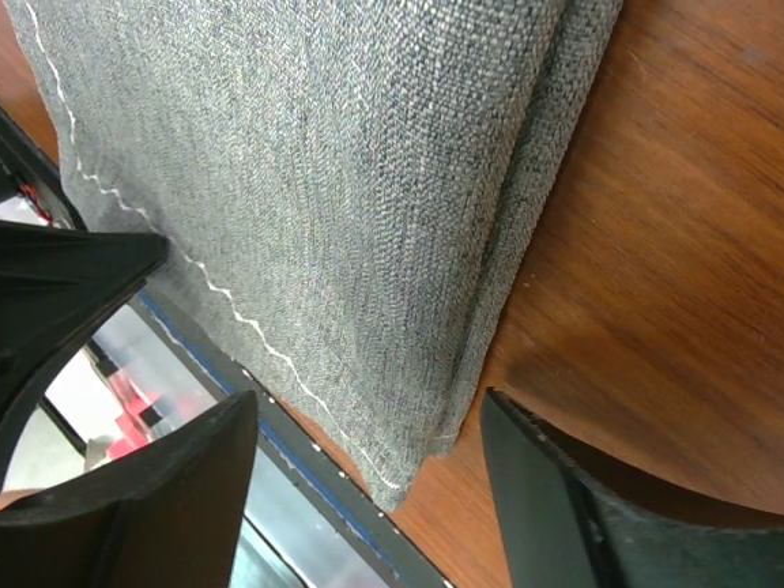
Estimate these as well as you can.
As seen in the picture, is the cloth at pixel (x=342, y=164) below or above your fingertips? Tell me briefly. In the picture, the cloth at pixel (x=342, y=164) is above the fingertips.
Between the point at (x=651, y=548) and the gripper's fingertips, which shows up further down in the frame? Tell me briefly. In the frame, the point at (x=651, y=548) appears further down.
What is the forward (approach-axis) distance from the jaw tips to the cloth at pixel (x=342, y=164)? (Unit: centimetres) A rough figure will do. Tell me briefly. 3 cm in the pointing direction.
